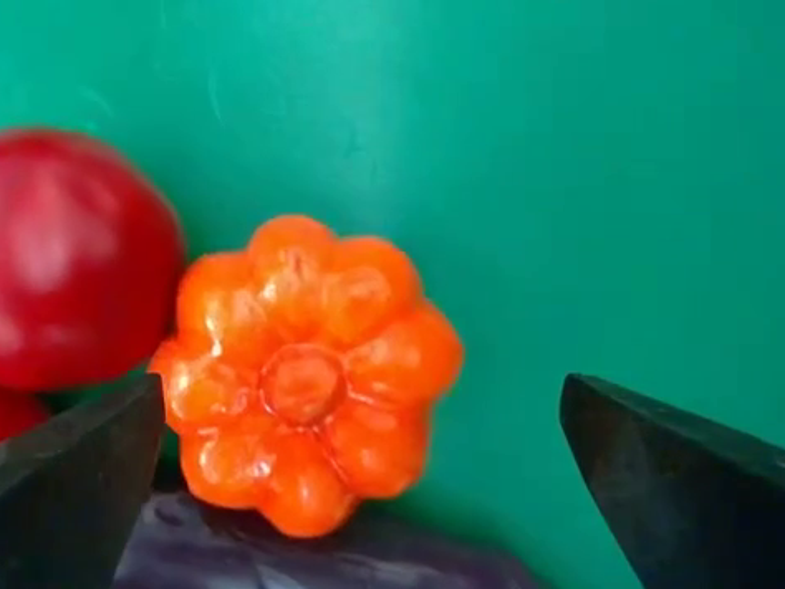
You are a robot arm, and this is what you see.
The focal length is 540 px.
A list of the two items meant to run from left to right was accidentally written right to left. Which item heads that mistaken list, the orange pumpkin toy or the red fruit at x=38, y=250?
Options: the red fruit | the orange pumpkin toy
the orange pumpkin toy
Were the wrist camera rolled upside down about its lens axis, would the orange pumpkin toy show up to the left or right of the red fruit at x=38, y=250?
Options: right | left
left
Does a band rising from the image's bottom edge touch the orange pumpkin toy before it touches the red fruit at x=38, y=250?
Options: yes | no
yes
